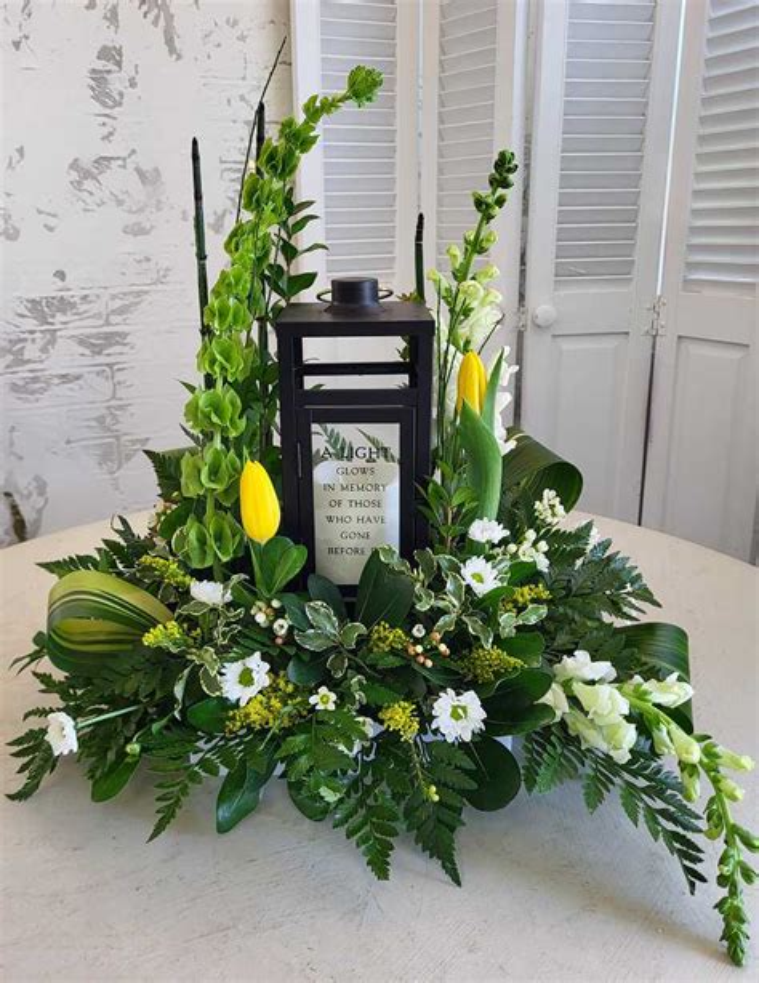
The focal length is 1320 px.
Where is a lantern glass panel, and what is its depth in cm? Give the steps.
Position in the image: (354, 495)
Endpoints: (345, 583), (361, 425)
Span in pixels = √((361 - 345)² + (583 - 425)²) = 159 px
True span ≈ 13.2 cm
Distance = focal length · true span / span in pixels = 1320 · 13.2 / 159 = 109.6 cm
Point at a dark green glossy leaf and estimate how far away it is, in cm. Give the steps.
Position in the image: (663, 657)
Endpoints: (644, 621), (692, 729)
Span in pixels = √((692 - 644)² + (729 - 621)²) = 118 px
True span ≈ 9.9 cm
Distance = focal length · true span / span in pixels = 1320 · 9.9 / 118 = 110.7 cm
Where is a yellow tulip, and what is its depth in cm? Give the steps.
Position in the image: (258, 503)
Endpoints: (252, 461), (265, 541)
Span in pixels = √((265 - 252)² + (541 - 461)²) = 81 px
True span ≈ 6.2 cm
Distance = focal length · true span / span in pixels = 1320 · 6.2 / 81 = 101.0 cm
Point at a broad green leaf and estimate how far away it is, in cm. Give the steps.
Position in the image: (98, 620)
Endpoints: (47, 641), (156, 597)
Span in pixels = √((156 - 47)² + (641 - 597)²) = 118 px
True span ≈ 9.6 cm
Distance = focal length · true span / span in pixels = 1320 · 9.6 / 118 = 107.4 cm
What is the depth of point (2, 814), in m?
1.054
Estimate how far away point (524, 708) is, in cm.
102.8
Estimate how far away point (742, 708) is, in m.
1.179
